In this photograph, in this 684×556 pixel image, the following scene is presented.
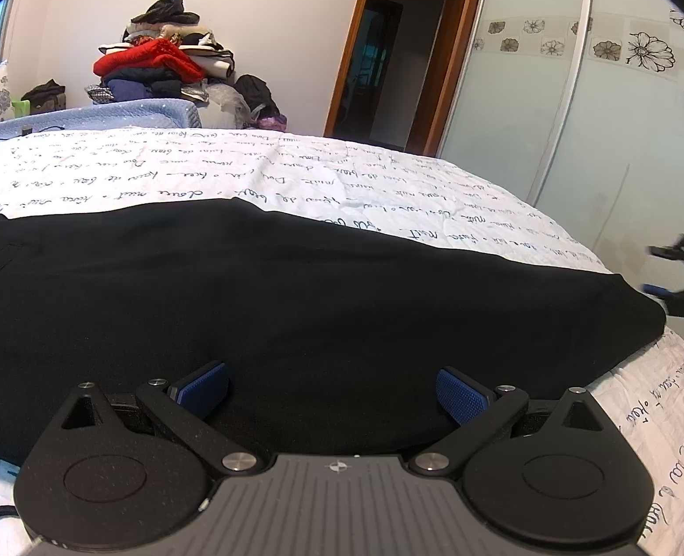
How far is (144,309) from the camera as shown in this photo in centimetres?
15.1

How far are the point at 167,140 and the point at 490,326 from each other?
1.785ft

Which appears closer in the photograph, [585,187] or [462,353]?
[462,353]

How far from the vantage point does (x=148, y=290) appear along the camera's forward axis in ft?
0.53

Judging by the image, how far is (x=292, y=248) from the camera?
0.777 feet

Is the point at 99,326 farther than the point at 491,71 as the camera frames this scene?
No

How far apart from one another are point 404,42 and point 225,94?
2762 millimetres

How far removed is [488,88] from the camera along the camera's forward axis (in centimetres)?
113.7

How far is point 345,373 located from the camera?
148mm

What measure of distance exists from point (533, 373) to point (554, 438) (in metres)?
0.14

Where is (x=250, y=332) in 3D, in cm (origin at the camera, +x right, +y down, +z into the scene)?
(-4.6, 2.8, 16.2)

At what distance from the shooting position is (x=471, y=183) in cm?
63.9

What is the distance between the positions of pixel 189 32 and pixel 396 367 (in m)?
2.31

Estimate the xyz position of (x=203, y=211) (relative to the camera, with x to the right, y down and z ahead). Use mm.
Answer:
(-114, -56, 251)

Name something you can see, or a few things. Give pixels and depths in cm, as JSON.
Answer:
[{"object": "frosted sliding wardrobe door", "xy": [583, 126], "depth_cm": 68.6}, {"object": "black pants", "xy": [297, 302], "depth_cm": 18.6}]

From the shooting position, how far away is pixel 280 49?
1972mm

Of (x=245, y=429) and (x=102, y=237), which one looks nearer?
(x=245, y=429)

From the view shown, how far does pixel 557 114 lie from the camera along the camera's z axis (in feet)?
2.56
